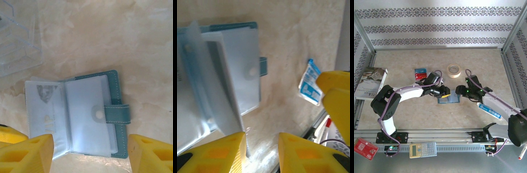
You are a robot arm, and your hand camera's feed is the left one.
- Please find the distance between the strap seen at (x=117, y=114) and the gripper's fingertips. In millimeters, please. Number only.
= 70
- How far left/right must the TCP travel to sit in line with the pale card seen at (x=45, y=102)? In millimeters, please. Number only. Positive means left.
= 54
- How far in front of the tool tip does the pale card seen at (x=45, y=102) sit along the gripper's axis, ignoring sideways offset? In millimeters, please. Number only.
= 76
